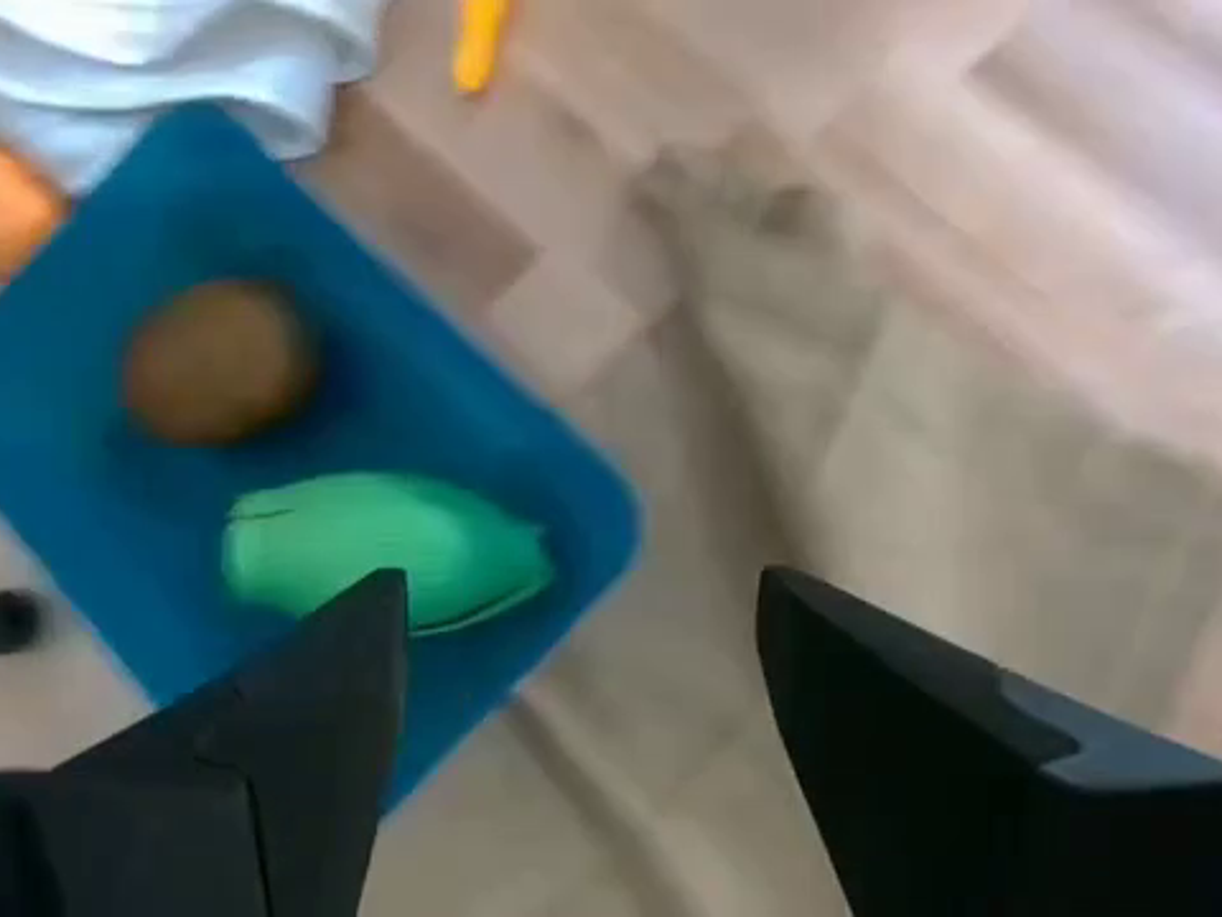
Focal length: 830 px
### Moving the brown round toy fruit @ <220, 357> toward the tan cloth @ <882, 462>: is that a move to the left or to the right in this view?
right

### Is the brown round toy fruit @ <220, 357> too wide for a 4 inches grip? Answer yes or no.
no

